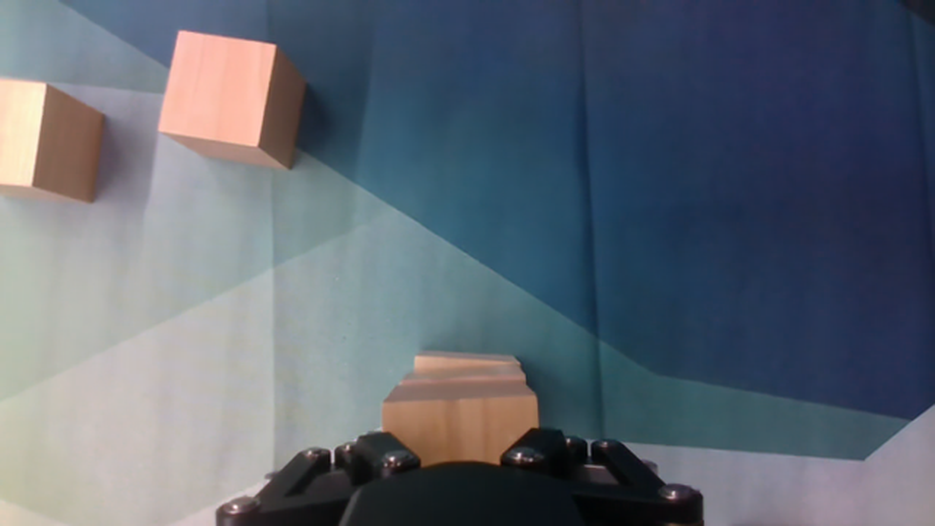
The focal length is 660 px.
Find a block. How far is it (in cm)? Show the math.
Location: (235, 88)
Edge pixels: (166, 88), (300, 110)
Apparent size = sqrt((300 - 166)^2 + (110 - 88)^2) = 136 px
True size: about 7.8 cm
Distance from the camera = focal length * true size / apparent size = 660 * 7.8 / 136 = 37.9 cm
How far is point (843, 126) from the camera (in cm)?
43.4
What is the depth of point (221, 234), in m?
0.43
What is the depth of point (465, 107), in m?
0.43
